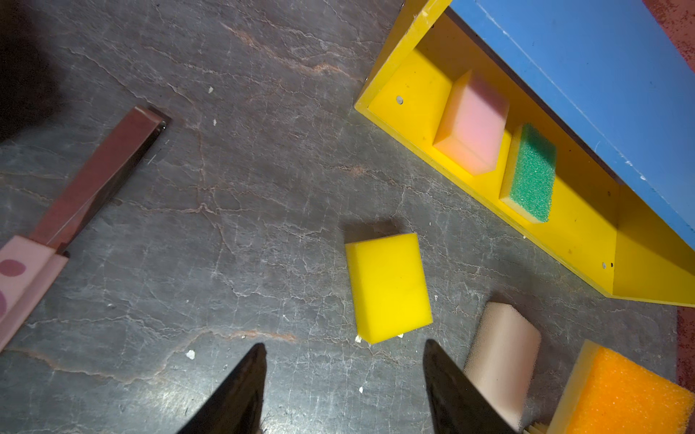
### Nudging the green sponge at x=529, y=172 so it sits further from the image's vertical centre line means moving it which way, right or left?
Right

### If the green sponge at x=529, y=172 were packed so it is in the same image column as the small yellow sponge at x=384, y=263, would that mean pushing it right?
No

### Suppose the gripper picks items starting from the bottom of the frame and working up. Which of the small yellow sponge at x=384, y=263 or the green sponge at x=529, y=172 does it pick first?
The small yellow sponge

### Cropping in from just one edge, from which edge, bottom or top, would the green sponge at x=529, y=172 survive longer than the small yellow sponge at x=384, y=263?
Bottom

